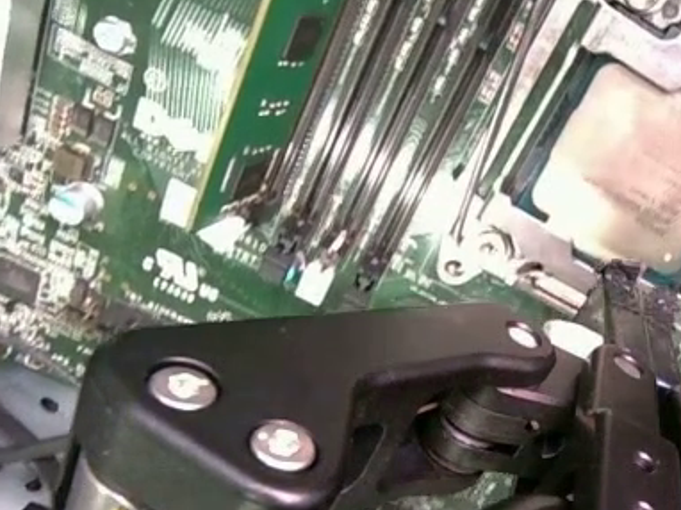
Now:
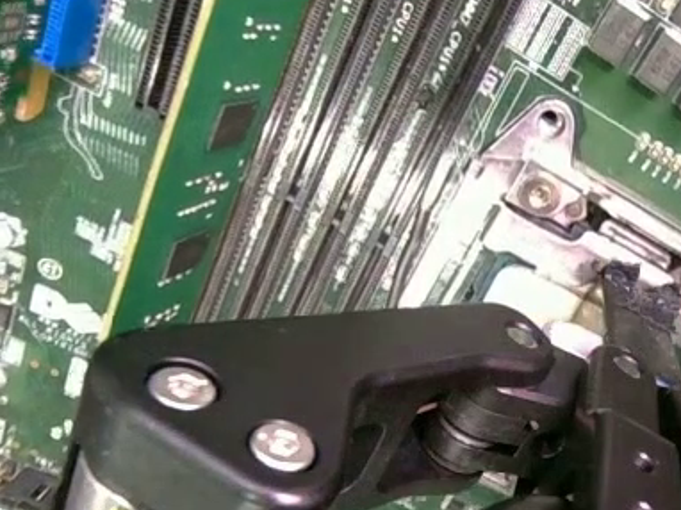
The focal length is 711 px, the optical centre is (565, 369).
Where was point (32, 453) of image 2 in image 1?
[123, 287]
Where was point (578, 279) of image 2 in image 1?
[672, 82]
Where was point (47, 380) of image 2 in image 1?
[143, 204]
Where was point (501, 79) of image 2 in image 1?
out of view
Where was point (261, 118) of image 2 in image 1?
out of view
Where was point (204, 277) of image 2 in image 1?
[311, 78]
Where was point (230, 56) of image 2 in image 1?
out of view
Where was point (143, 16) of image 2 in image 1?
out of view
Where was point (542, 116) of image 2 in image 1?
out of view
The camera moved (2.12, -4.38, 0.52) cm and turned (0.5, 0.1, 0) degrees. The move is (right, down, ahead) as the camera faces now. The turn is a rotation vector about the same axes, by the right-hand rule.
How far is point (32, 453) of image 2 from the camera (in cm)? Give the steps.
Match in image 1: (123, 287)
Lens distortion: too large to triangulate
Estimated depth ≈ 18.9 cm
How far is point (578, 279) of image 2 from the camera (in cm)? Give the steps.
Match in image 1: (672, 82)
Lens distortion: small
Without the rotation = (672, 82) rotated by (-0.5, -0.1, 0) degrees = (670, 89)
Parallax in y = 89 - 279 = -190 px
Pixels from centre = 89 - 369 = -280 px
Depth = (focal length × move down - pixels from centre × move ahead) / parallax = (711 × (-4.38) - (-280) × 0.52) / (-190) = (-3114.18 - (-145.6)) / (-190) = -2968.58 / (-190) = 15.6 cm
